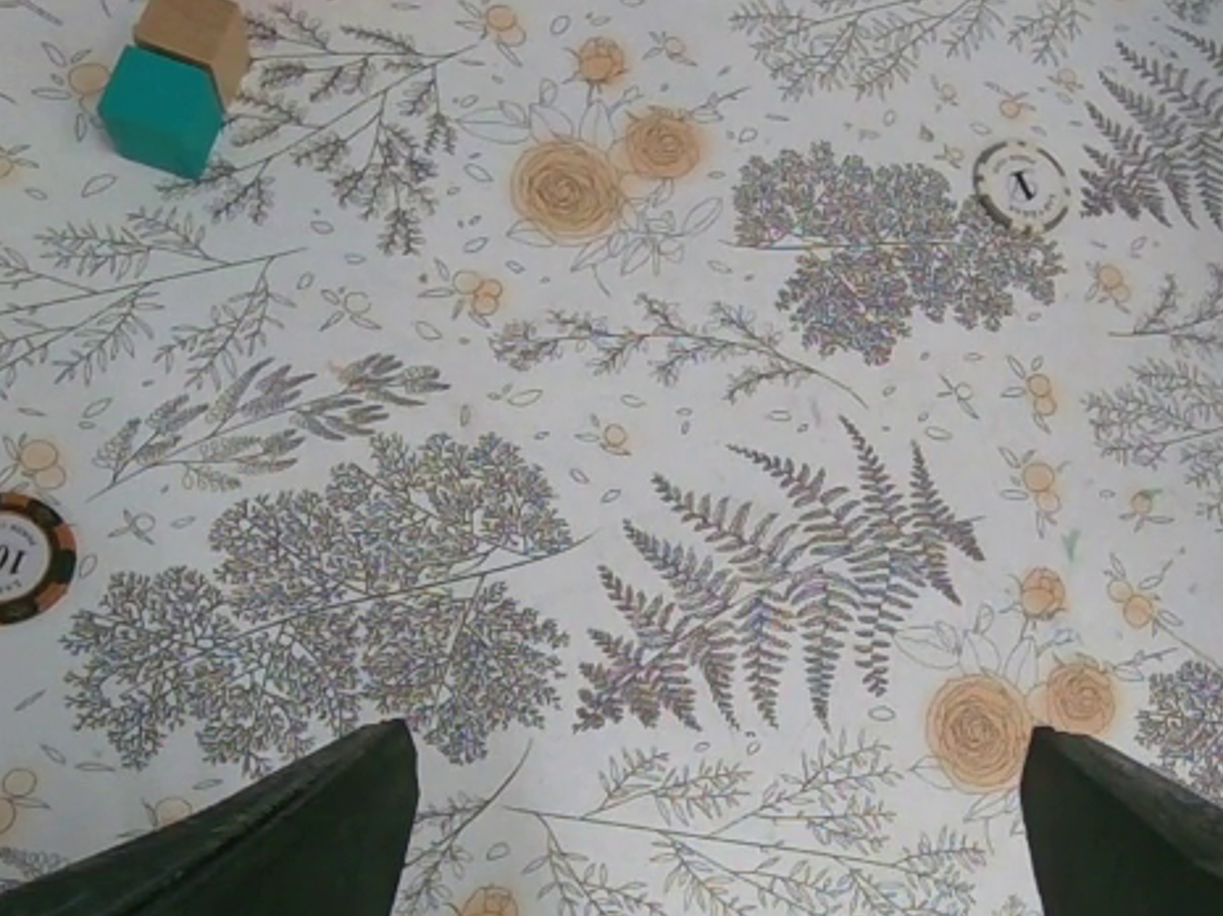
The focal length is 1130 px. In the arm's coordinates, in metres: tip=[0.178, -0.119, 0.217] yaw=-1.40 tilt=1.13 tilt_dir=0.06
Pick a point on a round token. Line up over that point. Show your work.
Round token: at (1019, 172)
Spot straight below the gripper: (563, 836)
Gap right in the image ≈ 0.165 m
Gap up in the image ≈ 0.258 m
Image right, in the arm's axes = (cos(yaw), sin(yaw)) = (cos(-1.40), sin(-1.40)) = (0.170, -0.985)
Image up, in the arm's axes = (-sin(yaw), cos(yaw)) = (0.985, 0.170)
Move = gap right * image right + gap up * image up = 0.165 * (0.170, -0.985) + 0.258 * (0.985, 0.170) = (0.282, -0.119) m
Goal = tip + move = (0.178, -0.119) + (0.282, -0.119) = (0.460, -0.238) m
Distance to move = sqrt(0.282^2 + (-0.119)^2) = 0.306 m
Lined up before the move (within 0.02 m)? 0.306 >= 0.02, so no
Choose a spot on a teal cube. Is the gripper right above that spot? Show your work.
Teal cube: at (159, 101)
Spot straight below the gripper: (563, 836)
Gap right in the image ≈ -0.136 m
Gap up in the image ≈ 0.216 m
Image right, in the arm's axes = (cos(yaw), sin(yaw)) = (cos(-1.40), sin(-1.40)) = (0.170, -0.985)
Image up, in the arm's axes = (-sin(yaw), cos(yaw)) = (0.985, 0.170)
Move = gap right * image right + gap up * image up = -0.136 * (0.170, -0.985) + 0.216 * (0.985, 0.170) = (0.190, 0.171) m
Goal = tip + move = (0.178, -0.119) + (0.190, 0.171) = (0.368, 0.052) m
Distance to move = sqrt(0.190^2 + 0.171^2) = 0.256 m
Lined up (within 0.02 m)? 0.256 >= 0.02, so no
